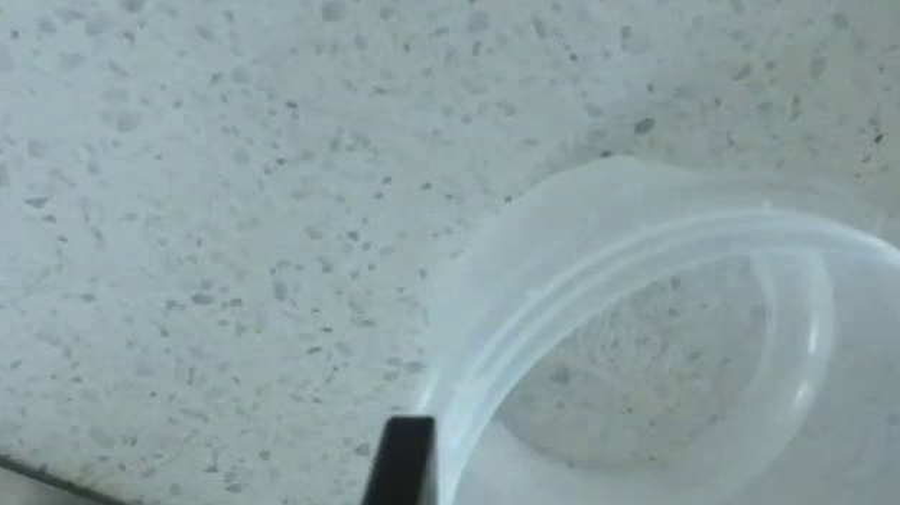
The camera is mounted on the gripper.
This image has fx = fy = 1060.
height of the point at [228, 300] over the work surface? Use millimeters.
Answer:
0 millimetres.
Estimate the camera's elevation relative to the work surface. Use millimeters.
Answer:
220 millimetres.
